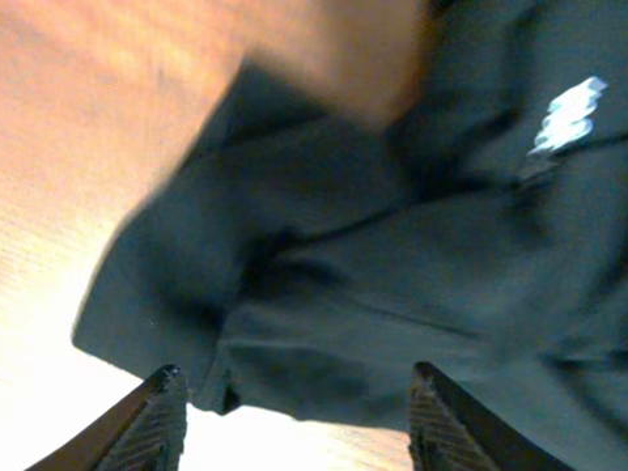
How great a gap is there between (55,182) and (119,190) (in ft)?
0.096

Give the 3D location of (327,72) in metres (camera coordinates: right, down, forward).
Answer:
(0.006, -0.078, 0.205)

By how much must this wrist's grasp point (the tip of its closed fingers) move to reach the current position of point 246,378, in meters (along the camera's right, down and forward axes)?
(-0.026, 0.036, 0.110)

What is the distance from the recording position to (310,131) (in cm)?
20.4

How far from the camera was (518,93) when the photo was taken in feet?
0.691

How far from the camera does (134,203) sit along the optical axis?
194 millimetres

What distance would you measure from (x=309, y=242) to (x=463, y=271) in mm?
74

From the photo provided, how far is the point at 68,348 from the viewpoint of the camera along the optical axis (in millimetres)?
193

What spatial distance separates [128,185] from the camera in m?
0.194

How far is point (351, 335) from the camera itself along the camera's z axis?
0.207 metres

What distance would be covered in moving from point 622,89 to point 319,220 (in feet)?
0.529

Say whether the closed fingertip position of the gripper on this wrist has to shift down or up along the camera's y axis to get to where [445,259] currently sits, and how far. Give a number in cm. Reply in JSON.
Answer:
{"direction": "up", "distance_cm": 2.2}

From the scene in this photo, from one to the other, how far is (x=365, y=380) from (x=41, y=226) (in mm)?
172

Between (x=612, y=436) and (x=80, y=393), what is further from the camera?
(x=612, y=436)

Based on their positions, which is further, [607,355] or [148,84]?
[607,355]

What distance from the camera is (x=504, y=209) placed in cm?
21.3

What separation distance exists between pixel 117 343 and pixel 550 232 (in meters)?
0.216

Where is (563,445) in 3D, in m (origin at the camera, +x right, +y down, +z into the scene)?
(0.128, 0.109, 0.225)

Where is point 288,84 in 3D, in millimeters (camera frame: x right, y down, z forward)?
(-13, -72, 203)

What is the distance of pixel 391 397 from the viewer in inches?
8.50

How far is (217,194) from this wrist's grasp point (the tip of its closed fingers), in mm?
123

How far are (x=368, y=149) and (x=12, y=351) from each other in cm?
19.4

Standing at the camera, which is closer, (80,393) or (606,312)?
(80,393)

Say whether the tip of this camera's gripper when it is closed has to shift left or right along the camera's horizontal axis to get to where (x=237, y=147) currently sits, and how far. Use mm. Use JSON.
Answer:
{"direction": "left", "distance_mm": 30}

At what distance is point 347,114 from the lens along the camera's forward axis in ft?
0.680
